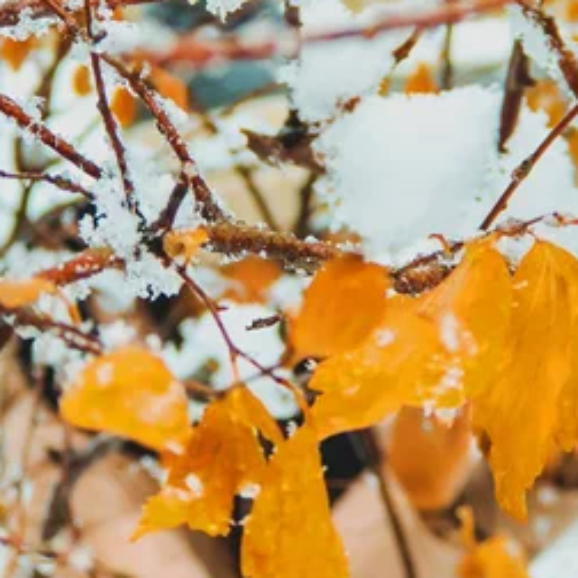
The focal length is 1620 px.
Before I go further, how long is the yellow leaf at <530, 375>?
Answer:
About 4.5 cm
